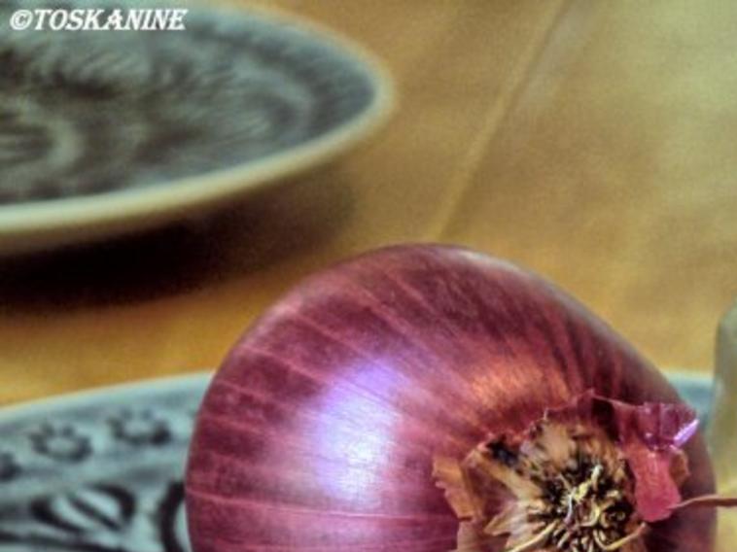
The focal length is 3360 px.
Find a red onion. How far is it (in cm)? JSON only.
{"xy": [448, 483], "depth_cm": 42.9}
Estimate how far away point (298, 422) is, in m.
0.440
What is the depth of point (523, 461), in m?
0.431
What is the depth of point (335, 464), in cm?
43.5
